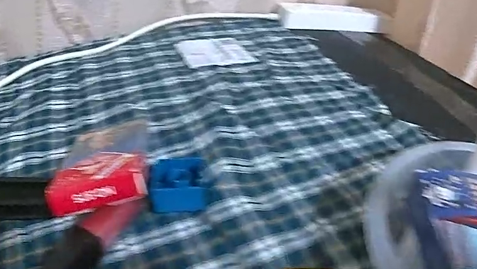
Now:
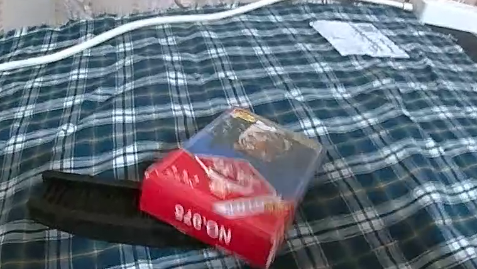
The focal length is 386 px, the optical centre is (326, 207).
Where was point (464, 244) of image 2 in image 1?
[244, 201]
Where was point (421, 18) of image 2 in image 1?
[285, 25]
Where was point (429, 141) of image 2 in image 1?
[241, 127]
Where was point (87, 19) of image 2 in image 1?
[2, 63]
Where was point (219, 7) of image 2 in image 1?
[105, 41]
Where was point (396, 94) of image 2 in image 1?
[227, 93]
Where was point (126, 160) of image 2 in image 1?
[15, 166]
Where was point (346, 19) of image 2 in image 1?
[210, 36]
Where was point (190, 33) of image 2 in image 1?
[76, 66]
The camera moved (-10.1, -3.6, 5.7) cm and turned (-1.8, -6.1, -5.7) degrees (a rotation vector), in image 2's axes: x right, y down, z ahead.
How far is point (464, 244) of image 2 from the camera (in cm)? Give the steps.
In image 1: (244, 201)
Lens distortion: too large to triangulate
Depth ≈ 19.8 cm
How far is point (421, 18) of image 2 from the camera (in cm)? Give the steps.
In image 1: (285, 25)
Lens distortion: too large to triangulate
Depth ≈ 44.4 cm
